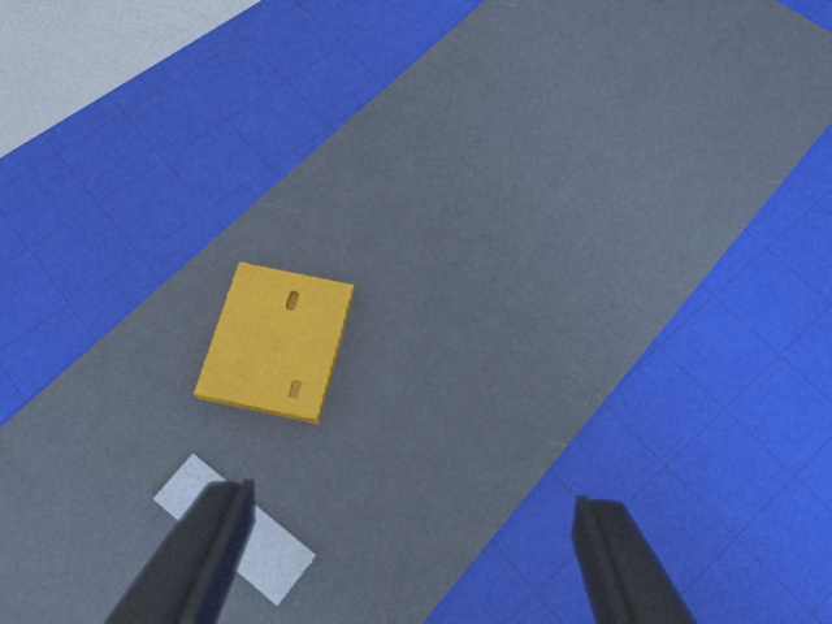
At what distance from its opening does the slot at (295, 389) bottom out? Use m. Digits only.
0.003
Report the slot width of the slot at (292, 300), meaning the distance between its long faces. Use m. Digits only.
0.005
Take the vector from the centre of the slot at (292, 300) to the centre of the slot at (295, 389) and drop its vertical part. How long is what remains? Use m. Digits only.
0.046
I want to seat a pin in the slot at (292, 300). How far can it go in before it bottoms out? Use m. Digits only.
0.005
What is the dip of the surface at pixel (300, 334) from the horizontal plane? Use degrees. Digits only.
0
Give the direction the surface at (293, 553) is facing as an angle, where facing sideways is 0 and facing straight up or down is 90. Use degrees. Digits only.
90
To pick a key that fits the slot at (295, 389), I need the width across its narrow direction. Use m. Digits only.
0.005
